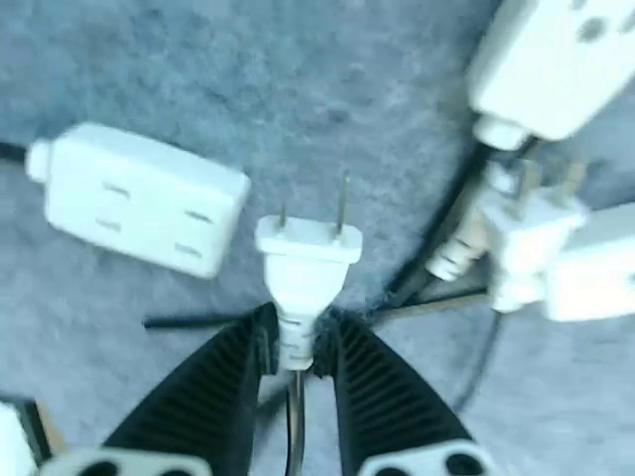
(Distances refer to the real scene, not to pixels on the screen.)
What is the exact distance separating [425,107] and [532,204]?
0.04 m

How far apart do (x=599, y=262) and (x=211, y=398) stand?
110mm

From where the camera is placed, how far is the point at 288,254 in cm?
10.8

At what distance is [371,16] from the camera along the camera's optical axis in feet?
0.36

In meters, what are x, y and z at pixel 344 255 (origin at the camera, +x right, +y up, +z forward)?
(0.004, -0.004, 0.106)

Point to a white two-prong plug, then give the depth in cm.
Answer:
[303, 262], 11.0 cm

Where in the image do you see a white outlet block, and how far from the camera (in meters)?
[139, 198], 0.115 meters

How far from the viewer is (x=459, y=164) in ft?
0.43

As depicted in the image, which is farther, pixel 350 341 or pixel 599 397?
pixel 599 397

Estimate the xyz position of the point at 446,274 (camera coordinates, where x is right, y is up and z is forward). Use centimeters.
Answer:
(3.8, -1.2, 14.5)

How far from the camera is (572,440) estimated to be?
0.673ft

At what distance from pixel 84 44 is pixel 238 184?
51mm

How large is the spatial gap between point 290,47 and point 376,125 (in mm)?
31

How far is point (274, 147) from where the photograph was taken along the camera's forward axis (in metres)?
0.13

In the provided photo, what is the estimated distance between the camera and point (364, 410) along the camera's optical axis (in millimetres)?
91

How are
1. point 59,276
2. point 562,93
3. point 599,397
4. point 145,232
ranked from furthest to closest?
point 599,397 > point 59,276 > point 145,232 > point 562,93

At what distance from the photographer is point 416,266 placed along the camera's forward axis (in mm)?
149

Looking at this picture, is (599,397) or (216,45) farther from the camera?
(599,397)

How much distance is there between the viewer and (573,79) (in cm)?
9.7
